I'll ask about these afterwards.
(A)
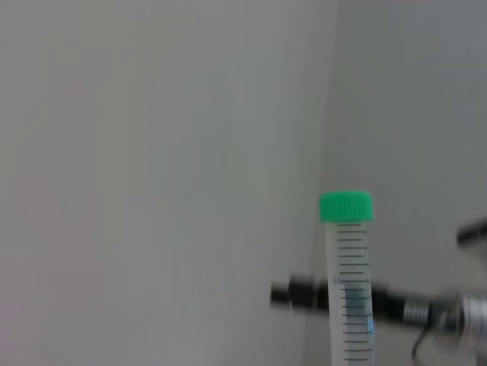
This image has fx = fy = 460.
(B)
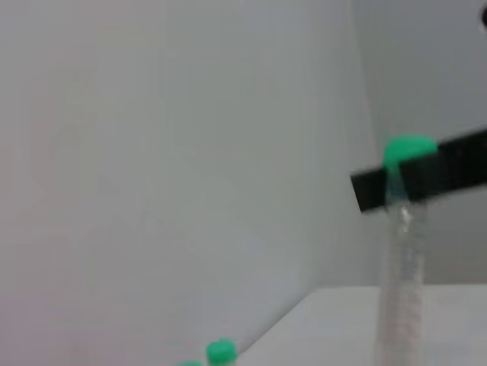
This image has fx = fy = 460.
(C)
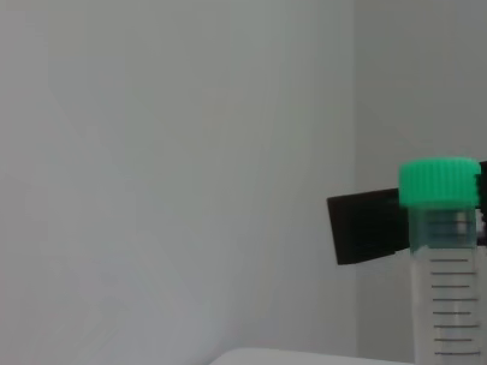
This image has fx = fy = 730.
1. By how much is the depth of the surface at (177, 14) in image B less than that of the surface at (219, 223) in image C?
17.2 cm
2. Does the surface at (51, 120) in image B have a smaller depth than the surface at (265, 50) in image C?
Yes
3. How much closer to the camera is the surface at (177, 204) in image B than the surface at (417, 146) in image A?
42.7 cm
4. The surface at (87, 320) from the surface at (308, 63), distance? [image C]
47.0 cm
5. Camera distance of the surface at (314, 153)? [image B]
81.2 cm
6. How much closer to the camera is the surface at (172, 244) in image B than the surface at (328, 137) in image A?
53.9 cm
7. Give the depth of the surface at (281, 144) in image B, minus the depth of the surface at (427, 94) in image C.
-25.3 cm
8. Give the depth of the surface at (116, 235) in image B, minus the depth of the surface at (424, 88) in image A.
-50.4 cm
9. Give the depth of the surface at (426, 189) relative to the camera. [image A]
94.3 cm
